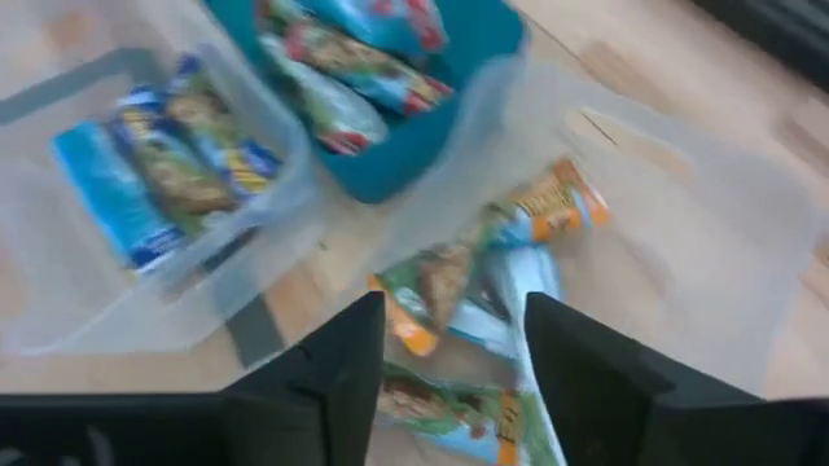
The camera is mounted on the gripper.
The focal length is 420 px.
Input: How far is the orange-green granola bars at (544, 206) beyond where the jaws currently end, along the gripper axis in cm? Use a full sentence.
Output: The approach-axis offset between the TCP and the orange-green granola bars at (544, 206) is 11 cm.
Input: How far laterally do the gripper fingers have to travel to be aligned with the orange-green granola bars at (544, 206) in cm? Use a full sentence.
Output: The left-right offset of the orange-green granola bars at (544, 206) with respect to the end effector is 5 cm right.
